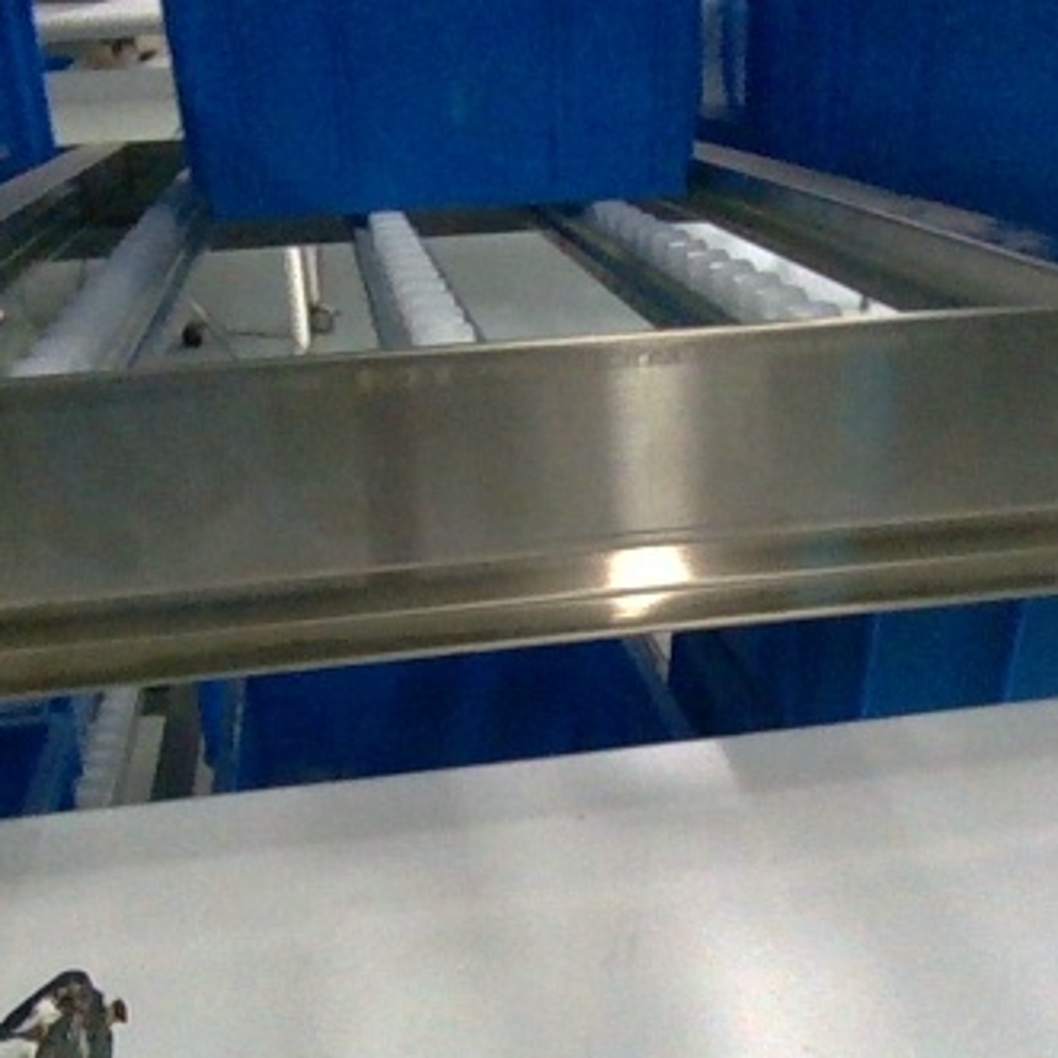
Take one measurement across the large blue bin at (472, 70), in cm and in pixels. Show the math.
Physical size ≈ 32.0 cm
Edge pixels: (177, 70), (698, 70)
Apparent size = 698 - 177 = 521 px
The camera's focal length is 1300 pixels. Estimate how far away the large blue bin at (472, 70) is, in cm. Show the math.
Depth = focal length * physical size / apparent size = 1300 * 32.0 / 521 = 79.8 cm
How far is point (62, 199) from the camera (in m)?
0.845
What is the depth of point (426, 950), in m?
0.429
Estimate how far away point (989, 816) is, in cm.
48.1
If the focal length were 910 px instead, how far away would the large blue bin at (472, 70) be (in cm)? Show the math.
Depth = focal length * physical size / apparent size = 910 * 32.0 / 521 = 55.9 cm
